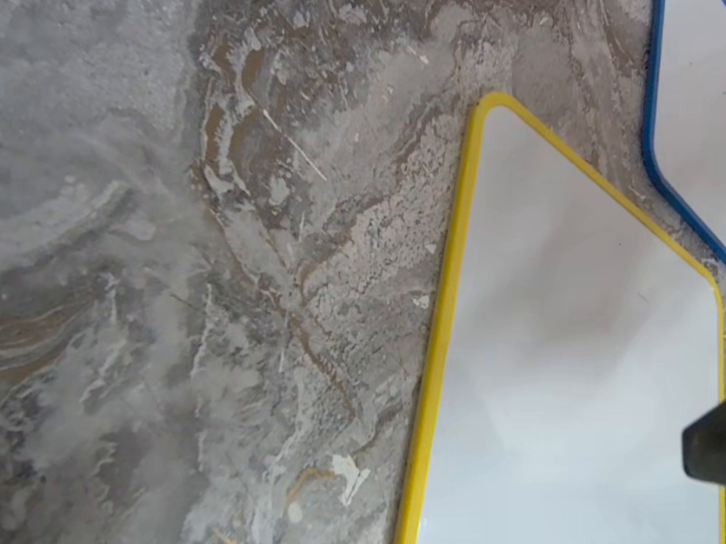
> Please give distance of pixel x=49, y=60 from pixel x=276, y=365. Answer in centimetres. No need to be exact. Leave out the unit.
9
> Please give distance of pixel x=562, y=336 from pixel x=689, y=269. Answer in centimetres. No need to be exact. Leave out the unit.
13
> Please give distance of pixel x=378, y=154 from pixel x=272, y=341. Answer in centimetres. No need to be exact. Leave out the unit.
7
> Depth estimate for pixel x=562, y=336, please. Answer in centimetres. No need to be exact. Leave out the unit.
24
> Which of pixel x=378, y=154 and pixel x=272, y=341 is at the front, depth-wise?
pixel x=272, y=341
